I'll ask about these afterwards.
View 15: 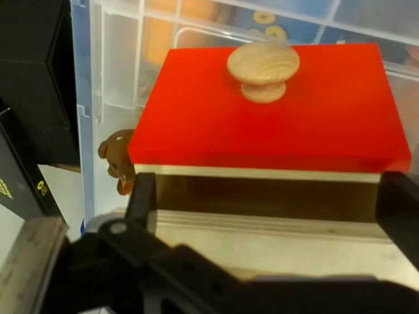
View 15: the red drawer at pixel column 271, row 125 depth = 170 mm
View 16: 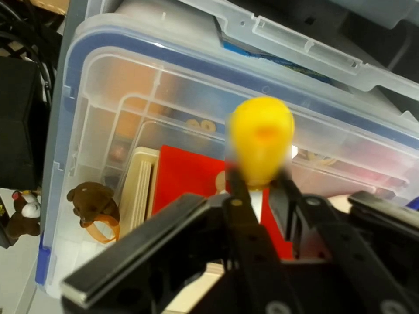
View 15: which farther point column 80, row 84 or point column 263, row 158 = point column 80, row 84
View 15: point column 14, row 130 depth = 410 mm
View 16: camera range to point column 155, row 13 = 270 mm
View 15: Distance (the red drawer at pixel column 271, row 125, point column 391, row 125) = 48 mm
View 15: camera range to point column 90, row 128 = 318 mm
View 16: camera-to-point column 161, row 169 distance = 245 mm
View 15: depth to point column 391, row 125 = 167 mm
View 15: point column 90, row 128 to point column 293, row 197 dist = 193 mm
